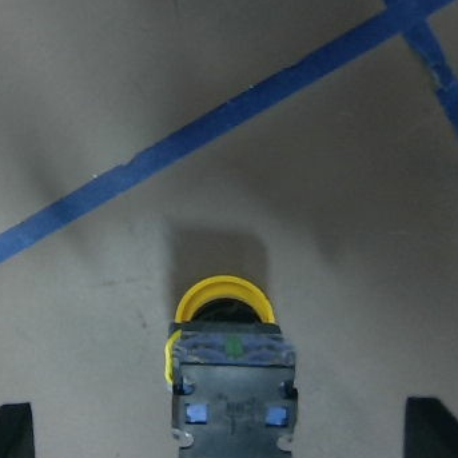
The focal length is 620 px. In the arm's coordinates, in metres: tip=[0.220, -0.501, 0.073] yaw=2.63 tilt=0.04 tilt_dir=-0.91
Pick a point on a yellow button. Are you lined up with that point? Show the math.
Yellow button: at (227, 369)
Spot straight below the gripper: (212, 388)
Error right in the image ≈ 0.004 m
Error up in the image ≈ 0.006 m
Image right, in the arm's axes = (cos(yaw), sin(yaw)) = (cos(2.63), sin(2.63)) = (-0.872, 0.490)
Image up, in the arm's axes = (-sin(yaw), cos(yaw)) = (-0.490, -0.872)
Move = error right * image right + error up * image up = 0.004 * (-0.872, 0.490) + 0.006 * (-0.490, -0.872) = (-0.006, -0.003) m
New position = tip + move = (0.220, -0.501) + (-0.006, -0.003) = (0.214, -0.504) m
Length of the move = sqrt((-0.006)^2 + (-0.003)^2) = 0.007 m
Lined up (within 0.02 m)? 0.007 < 0.02, so yes
